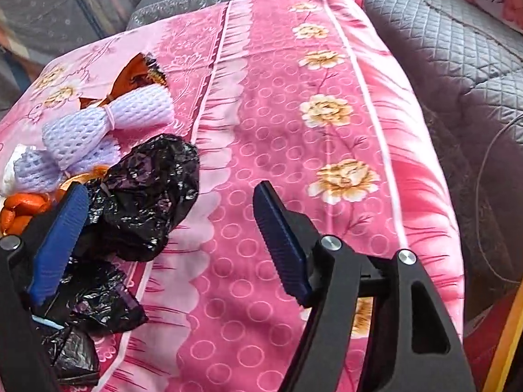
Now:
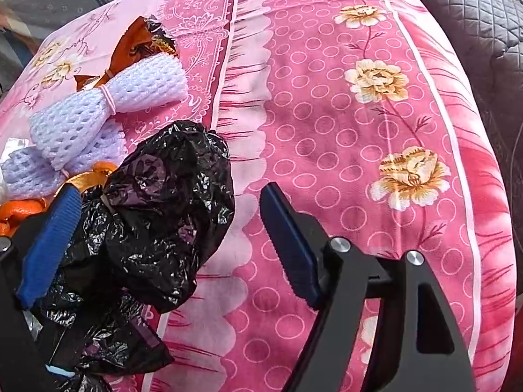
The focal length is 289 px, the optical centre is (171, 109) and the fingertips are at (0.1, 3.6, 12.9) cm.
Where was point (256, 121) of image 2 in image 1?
[226, 141]
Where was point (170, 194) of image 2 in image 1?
[154, 181]
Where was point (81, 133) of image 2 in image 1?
[85, 141]
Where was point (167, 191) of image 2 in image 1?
[152, 179]
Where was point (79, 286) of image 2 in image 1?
[79, 252]
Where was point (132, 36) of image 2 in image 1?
[131, 68]
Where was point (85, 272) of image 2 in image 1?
[85, 239]
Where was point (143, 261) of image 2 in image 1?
[132, 222]
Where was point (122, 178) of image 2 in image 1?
[119, 170]
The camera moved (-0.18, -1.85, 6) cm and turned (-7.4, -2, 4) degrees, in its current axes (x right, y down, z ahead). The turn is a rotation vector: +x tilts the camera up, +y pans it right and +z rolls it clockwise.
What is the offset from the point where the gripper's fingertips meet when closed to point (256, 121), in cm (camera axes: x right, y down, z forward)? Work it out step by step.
Match in image 1: (226, 141)
Lens distortion: small
Corrected for the turn = (226, 141) rotated by (7.4, 2, -4) degrees = (237, 99)
Parallax in y = 99 - 121 = -22 px
Pixels from centre = 99 - 109 = -10 px
Depth = (focal length * move down - pixels from centre * move ahead) / parallax = (289 * (-1.85) - (-10) * 6) / (-22) = (-534.65 - (-60)) / (-22) = -474.65 / (-22) = 21.6 cm
Right of the camera ≈ 6.6 cm
Down from the camera ≈ 0.9 cm
From the fingertips = (right, down, depth) - fingertips = (6.6, 0.9, 21.6) - (0.1, 3.6, 12.9) = (6.5, -2.7, 8.7) cm
Would the fingertips close on that exact spot? no
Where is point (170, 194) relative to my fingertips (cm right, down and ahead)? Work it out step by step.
Match in image 1: (154, 181)
Lens distortion: small
Corrected for the turn = (154, 181) rotated by (7.4, 2, -4) degrees = (168, 143)
Parallax in y = 143 - 194 = -51 px
Pixels from centre = 143 - 109 = 34 px
Depth = (focal length * move down - pixels from centre * move ahead) / parallax = (289 * (-1.85) - 34 * 6) / (-51) = (-534.65 - 204) / (-51) = -738.65 / (-51) = 14.5 cm
Right of the camera = (x - centre x) * depth / focal length = (170 - 171) * 14.5 / 289 = -0.1 cm
Down from the camera = (y - centre y) * depth / focal length = (194 - 109) * 14.5 / 289 = 4.3 cm
From the fingertips = (right, down, depth) - fingertips = (-0.1, 4.3, 14.5) - (0.1, 3.6, 12.9) = (-0.2, 0.7, 1.6) cm
Would the fingertips close on that exact spot? maybe
